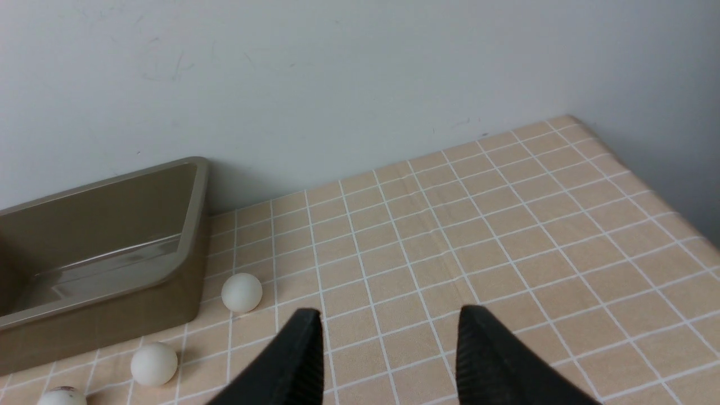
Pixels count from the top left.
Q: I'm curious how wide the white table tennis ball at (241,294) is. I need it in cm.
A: 4.0
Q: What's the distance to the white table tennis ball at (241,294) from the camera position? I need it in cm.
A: 50.9
